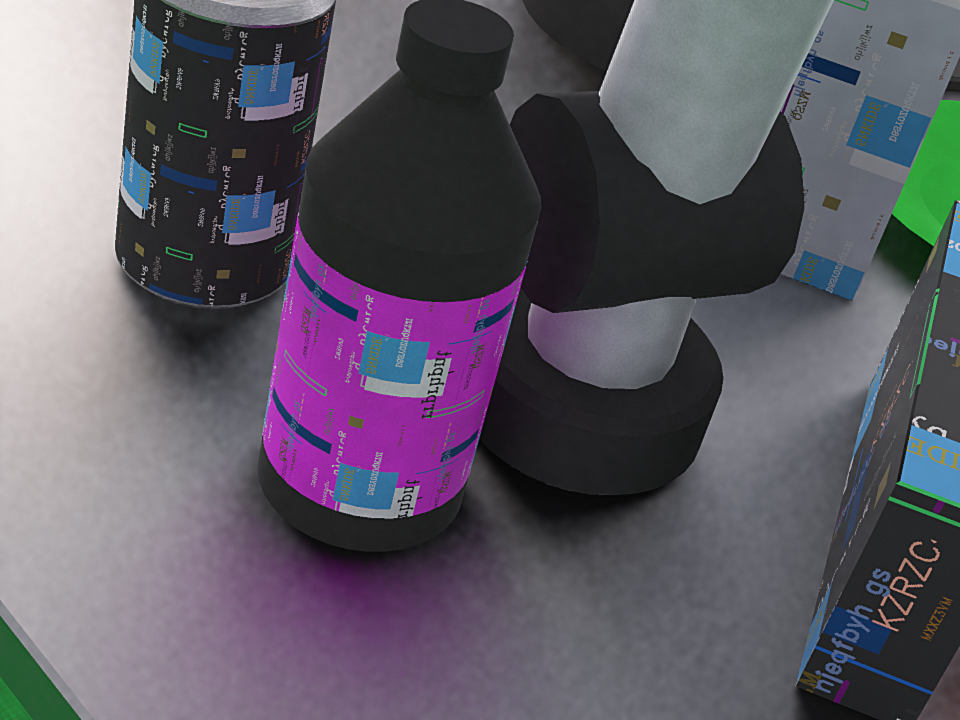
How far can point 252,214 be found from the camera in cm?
56.4

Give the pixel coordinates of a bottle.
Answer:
[400,292]

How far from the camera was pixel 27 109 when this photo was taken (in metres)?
0.667

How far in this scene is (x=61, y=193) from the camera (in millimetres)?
627

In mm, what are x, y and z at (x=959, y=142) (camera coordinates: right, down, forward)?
(235, -107, 797)

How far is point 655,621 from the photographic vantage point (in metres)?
0.514

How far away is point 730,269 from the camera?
0.516m

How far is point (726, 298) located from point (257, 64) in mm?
232

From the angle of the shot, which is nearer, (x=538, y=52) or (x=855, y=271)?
(x=855, y=271)

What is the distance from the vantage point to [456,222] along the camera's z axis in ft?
1.447

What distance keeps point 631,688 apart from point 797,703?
5.3cm

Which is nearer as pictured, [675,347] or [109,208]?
[675,347]

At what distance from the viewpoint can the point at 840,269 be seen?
26.56 inches

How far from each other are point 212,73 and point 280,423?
118 millimetres

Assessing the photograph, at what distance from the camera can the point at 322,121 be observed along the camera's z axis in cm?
70.7

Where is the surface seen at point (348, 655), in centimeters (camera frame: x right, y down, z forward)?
(-3.9, 8.7, 47.7)

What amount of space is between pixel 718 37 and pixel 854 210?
0.732ft

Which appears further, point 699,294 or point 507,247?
point 699,294
